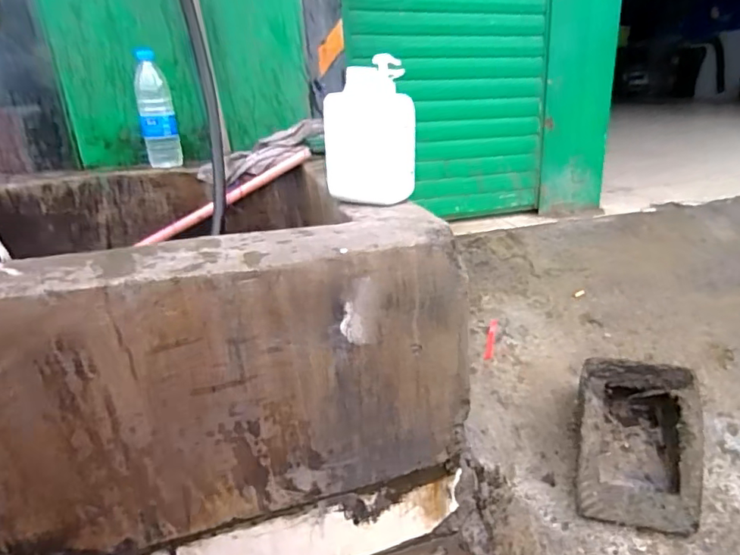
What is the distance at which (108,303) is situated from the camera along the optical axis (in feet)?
1.843

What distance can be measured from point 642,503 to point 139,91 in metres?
1.165

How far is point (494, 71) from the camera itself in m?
1.437

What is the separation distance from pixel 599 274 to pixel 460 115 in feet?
1.960

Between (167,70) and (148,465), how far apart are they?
822mm

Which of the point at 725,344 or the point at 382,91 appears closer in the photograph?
the point at 382,91

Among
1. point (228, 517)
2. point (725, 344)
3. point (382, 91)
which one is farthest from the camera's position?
point (725, 344)

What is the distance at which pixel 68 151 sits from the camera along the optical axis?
1380 millimetres

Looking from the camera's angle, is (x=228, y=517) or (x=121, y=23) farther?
(x=121, y=23)

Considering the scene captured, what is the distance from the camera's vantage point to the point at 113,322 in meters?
0.569

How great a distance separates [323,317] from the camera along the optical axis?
628mm

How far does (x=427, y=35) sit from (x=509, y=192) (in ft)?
1.669

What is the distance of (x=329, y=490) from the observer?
725 mm

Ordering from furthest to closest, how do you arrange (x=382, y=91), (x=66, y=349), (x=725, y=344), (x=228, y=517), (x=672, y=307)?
(x=672, y=307) → (x=725, y=344) → (x=382, y=91) → (x=228, y=517) → (x=66, y=349)

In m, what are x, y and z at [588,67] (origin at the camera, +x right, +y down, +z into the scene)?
(0.643, -0.620, 1.465)

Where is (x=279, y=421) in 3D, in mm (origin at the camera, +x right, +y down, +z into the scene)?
(-110, 180, 664)

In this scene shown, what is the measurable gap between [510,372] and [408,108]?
544mm

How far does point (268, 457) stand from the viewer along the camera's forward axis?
26.84 inches

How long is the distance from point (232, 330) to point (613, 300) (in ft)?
3.083

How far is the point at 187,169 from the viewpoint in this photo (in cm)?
112.8

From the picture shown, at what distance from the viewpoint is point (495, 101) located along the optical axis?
1476mm

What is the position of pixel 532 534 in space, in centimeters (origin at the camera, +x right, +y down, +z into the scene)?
(24.1, 38.1, 74.3)

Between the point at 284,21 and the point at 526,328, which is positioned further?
the point at 284,21
